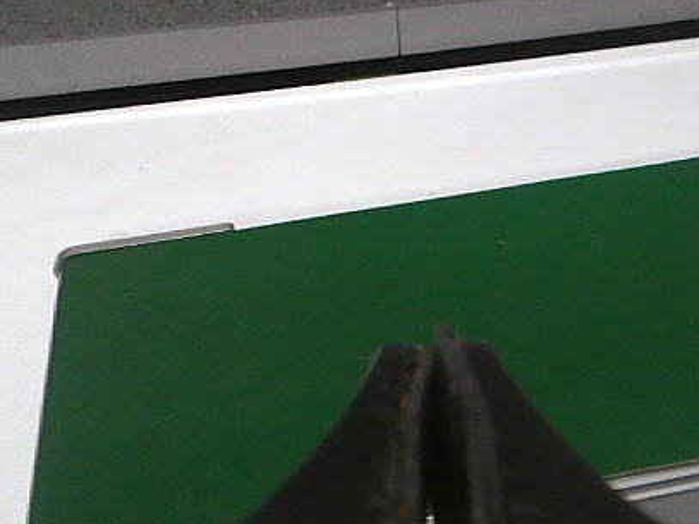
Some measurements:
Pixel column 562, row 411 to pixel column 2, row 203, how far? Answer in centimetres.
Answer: around 35.6 cm
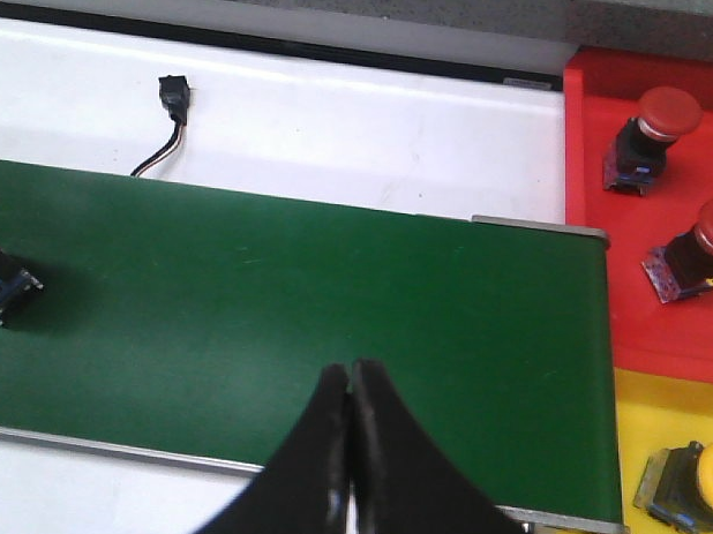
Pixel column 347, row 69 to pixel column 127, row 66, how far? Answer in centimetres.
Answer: around 18.1 cm
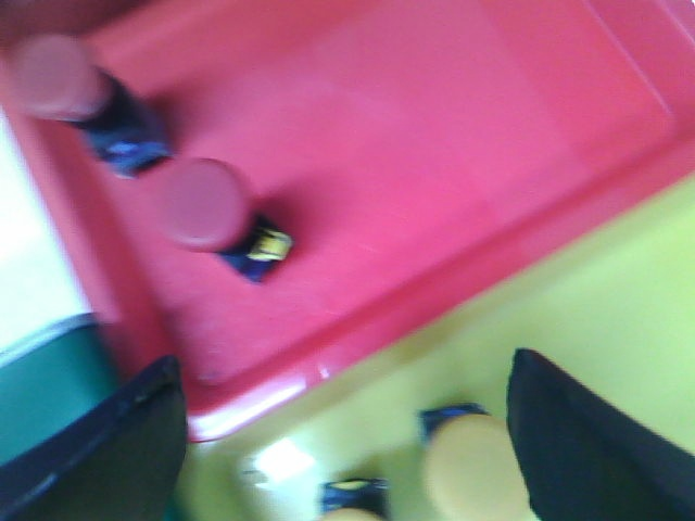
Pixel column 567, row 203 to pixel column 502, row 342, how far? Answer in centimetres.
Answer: around 7.5 cm
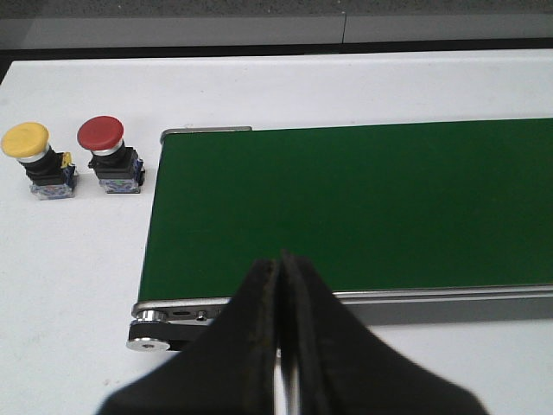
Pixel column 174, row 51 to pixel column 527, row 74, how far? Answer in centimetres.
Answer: around 42.7 cm
